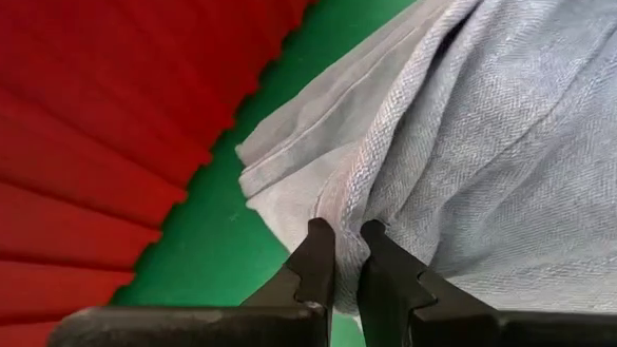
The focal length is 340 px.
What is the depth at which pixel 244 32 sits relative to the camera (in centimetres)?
21.1

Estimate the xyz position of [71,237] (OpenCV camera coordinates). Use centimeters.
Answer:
(-11.9, 3.2, 16.7)

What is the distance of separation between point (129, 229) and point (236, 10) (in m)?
0.143

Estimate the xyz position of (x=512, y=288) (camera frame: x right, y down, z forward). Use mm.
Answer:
(78, 44, 131)

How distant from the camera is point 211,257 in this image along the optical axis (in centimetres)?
23.2

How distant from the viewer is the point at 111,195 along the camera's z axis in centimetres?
17.7

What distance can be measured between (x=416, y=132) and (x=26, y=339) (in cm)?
21.0

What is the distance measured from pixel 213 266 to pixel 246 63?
138 millimetres

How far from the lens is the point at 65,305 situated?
0.595 ft

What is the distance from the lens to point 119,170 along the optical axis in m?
0.174

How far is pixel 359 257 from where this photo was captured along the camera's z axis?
0.085 meters

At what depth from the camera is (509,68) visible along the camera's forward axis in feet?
0.389

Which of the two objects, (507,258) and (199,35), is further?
(199,35)

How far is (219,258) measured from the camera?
0.756 feet

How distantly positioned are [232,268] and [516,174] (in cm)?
17.4

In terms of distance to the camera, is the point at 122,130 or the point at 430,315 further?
the point at 122,130

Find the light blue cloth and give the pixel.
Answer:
[360,200]

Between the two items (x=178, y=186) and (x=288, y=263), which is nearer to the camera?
(x=288, y=263)
